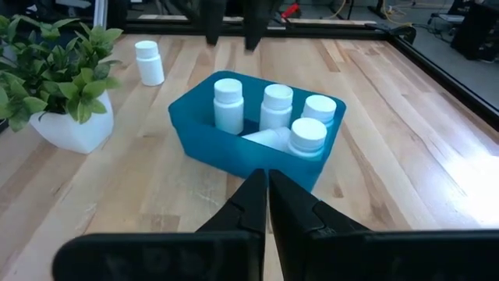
Reading across the image the way English is read, which one comes earlier, the bottle seen at x=228, y=101 or the plant? Answer: the plant
Would pushing the bottle seen at x=228, y=101 to the left, as seen from the camera, move it toward the plant? Answer: yes
